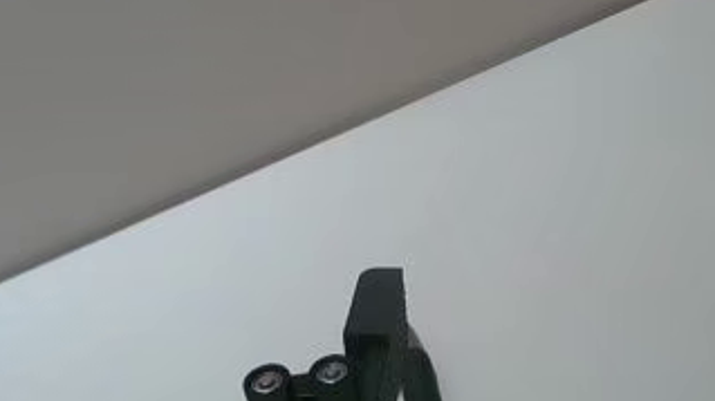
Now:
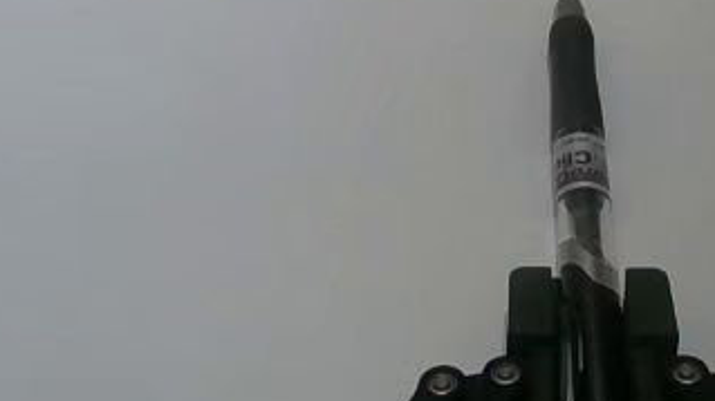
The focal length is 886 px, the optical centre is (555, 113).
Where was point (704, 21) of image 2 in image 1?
[560, 310]
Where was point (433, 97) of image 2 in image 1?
out of view
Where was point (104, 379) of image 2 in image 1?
out of view
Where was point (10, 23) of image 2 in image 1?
[34, 398]
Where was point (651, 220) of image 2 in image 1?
out of view
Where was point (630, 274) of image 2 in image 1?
out of view
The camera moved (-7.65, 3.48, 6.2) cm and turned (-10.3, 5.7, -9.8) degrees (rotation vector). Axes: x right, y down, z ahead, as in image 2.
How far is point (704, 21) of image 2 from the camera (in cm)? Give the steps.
Match in image 1: (560, 310)
Lens distortion: small
Corrected for the turn = (560, 310) rotated by (10.3, -5.7, 9.8) degrees = (453, 139)
Parallax in x = 453 - 704 = -251 px
Pixels from centre = 453 - 555 = -102 px
Depth = (focal length × move right - pixels from centre × move ahead) / parallax = (886 × (-7.65) - (-102) × 6.2) / (-251) = (-6777.9 - (-632.4)) / (-251) = -6145.5 / (-251) = 24.5 cm
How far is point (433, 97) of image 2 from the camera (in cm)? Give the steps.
Match in image 1: out of view, so can't triangulate
Depth ≈ 22.0 cm
